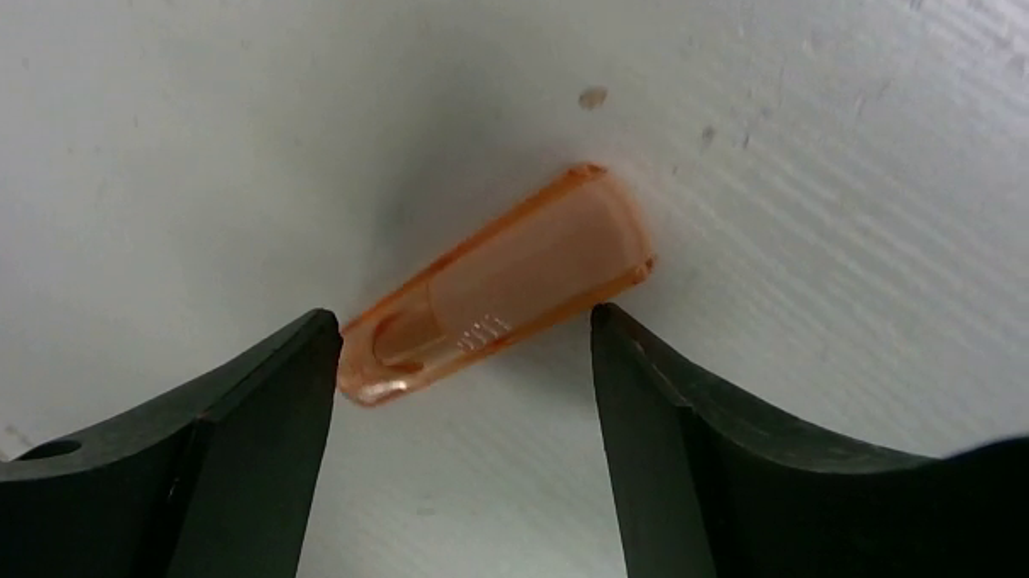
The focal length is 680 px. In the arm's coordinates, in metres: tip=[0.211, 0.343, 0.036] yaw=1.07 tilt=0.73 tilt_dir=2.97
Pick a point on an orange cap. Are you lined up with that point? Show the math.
Orange cap: pixel (570, 247)
Going straight down, the gripper lands at: (465, 320)
Error right in the picture ≈ 0.024 m
Error up in the picture ≈ 0.017 m
Picture right, in the arm's axes = (cos(yaw), sin(yaw)) = (cos(1.07), sin(1.07)) = (0.480, 0.877)
Picture up, in the arm's axes = (-sin(yaw), cos(yaw)) = (-0.877, 0.480)
Move = error right × picture right + error up × picture up = 0.024 × (0.480, 0.877) + 0.017 × (-0.877, 0.480) = (-0.003, 0.029) m
Target = tip + move = (0.211, 0.343) + (-0.003, 0.029) = (0.208, 0.372) m
Distance to move = √((-0.003)² + 0.029²) = 0.029 m
Lined up (within 0.02 m)? 0.029 ≥ 0.02, so no
